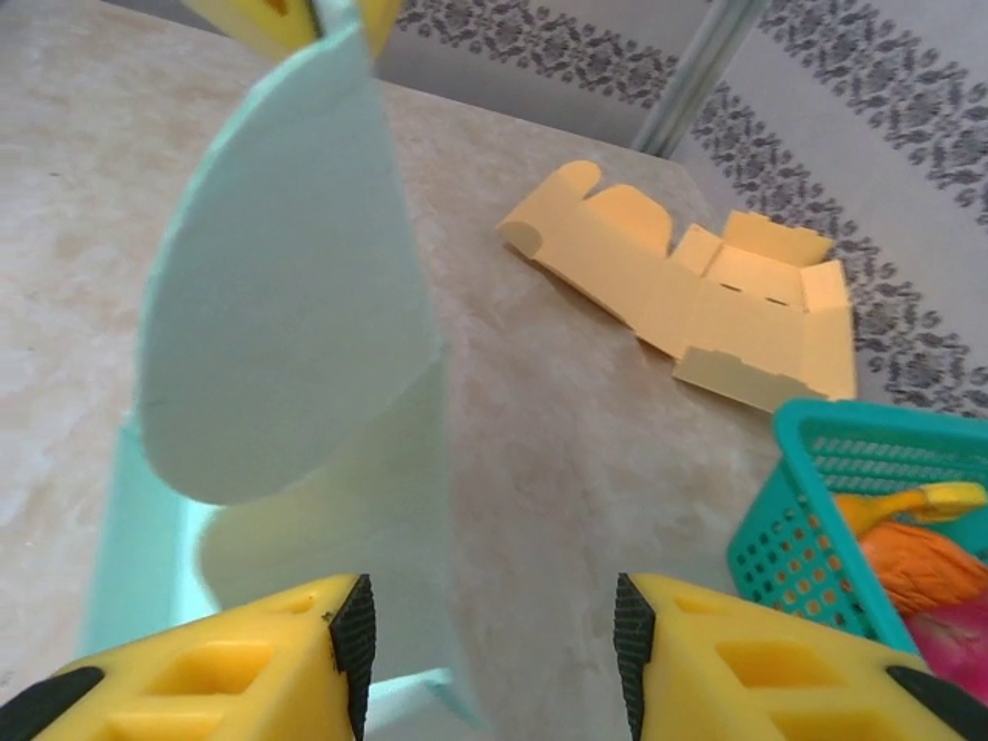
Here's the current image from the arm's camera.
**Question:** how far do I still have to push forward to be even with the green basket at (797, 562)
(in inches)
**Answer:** Around 6.4 in to go.

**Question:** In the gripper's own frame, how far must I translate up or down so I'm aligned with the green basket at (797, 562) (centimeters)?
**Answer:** The gripper should go 14.2 cm down.

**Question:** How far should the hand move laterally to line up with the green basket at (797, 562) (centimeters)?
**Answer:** That's 15.2 cm to the right.

